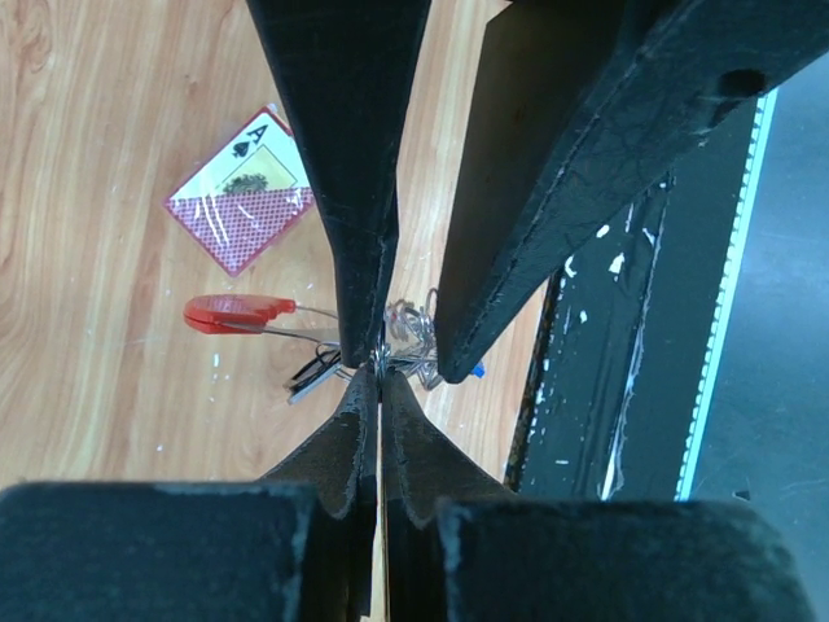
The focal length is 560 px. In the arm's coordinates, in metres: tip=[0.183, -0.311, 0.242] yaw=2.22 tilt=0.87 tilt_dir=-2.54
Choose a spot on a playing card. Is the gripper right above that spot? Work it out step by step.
Playing card: at (241, 195)
Spot straight below the gripper: (360, 335)
Gap right in the picture: about -0.076 m
Gap up in the picture: about 0.087 m
Picture right, in the arm's axes = (cos(yaw), sin(yaw)) = (cos(2.22), sin(2.22)) = (-0.605, 0.797)
Picture up, in the arm's axes = (-sin(yaw), cos(yaw)) = (-0.797, -0.605)
Move = gap right * picture right + gap up * picture up = -0.076 * (-0.605, 0.797) + 0.087 * (-0.797, -0.605) = (-0.023, -0.113) m
Goal = tip + move = (0.183, -0.311) + (-0.023, -0.113) = (0.160, -0.424) m
Length of the move = sqrt((-0.023)^2 + (-0.113)^2) = 0.115 m
Lined up (within 0.02 m)? 0.115 >= 0.02, so no
